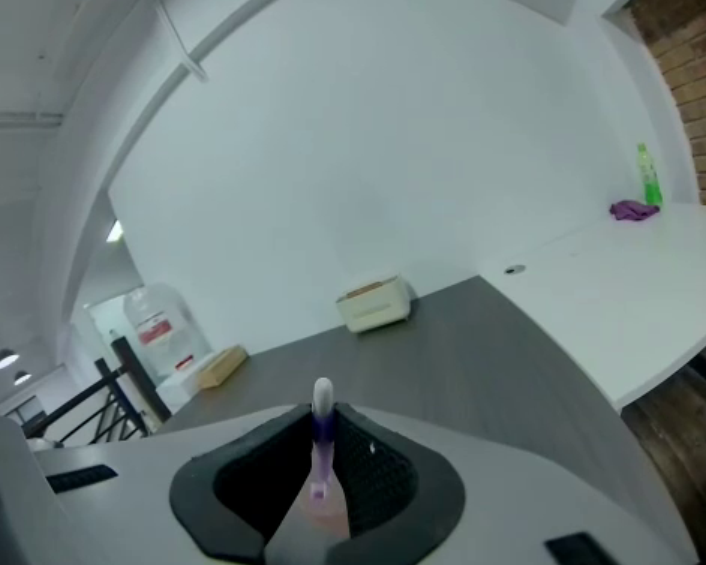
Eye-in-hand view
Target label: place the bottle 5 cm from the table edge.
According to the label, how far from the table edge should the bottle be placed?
The label says the bottle should go 5 cm from the table edge.
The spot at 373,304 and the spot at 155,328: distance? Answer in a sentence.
I get 0.855 meters.
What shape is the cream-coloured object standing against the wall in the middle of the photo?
It is roughly a rectangular box with rounded corners.
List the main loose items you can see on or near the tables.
Green bottle, purple cloth, cream box-like object, tan block, large clear container, bottle in the gripper
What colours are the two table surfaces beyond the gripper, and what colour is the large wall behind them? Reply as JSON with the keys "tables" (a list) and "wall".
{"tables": ["grey", "white"], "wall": "white"}
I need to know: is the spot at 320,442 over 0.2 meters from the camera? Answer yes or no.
no
